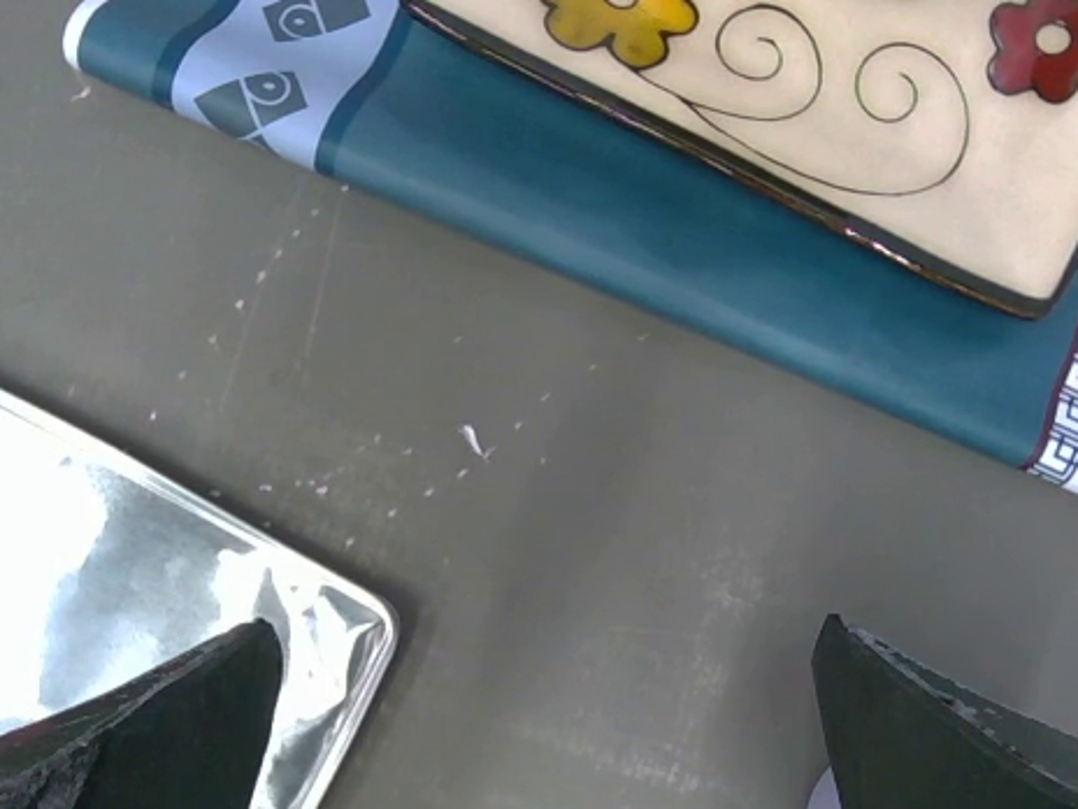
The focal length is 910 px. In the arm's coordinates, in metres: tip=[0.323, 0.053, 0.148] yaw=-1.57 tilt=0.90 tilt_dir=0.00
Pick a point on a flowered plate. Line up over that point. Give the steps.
Flowered plate: pixel (953, 110)
Going straight down, the gripper lands at: (546, 594)
Gap right in the image: about 0.118 m
Gap up in the image: about 0.144 m
Image right, in the arm's axes = (cos(yaw), sin(yaw)) = (cos(-1.57), sin(-1.57)) = (0.001, -1.000)
Image up, in the arm's axes = (-sin(yaw), cos(yaw)) = (1.000, 0.001)
Move = gap right * image right + gap up * image up = 0.118 * (0.001, -1.000) + 0.144 * (1.000, 0.001) = (0.144, -0.118) m
Goal = tip + move = (0.323, 0.053) + (0.144, -0.118) = (0.467, -0.065) m
Length of the move = sqrt(0.144^2 + (-0.118)^2) = 0.186 m
Lined up to begin with (within 0.02 m)? 0.186 >= 0.02, so no
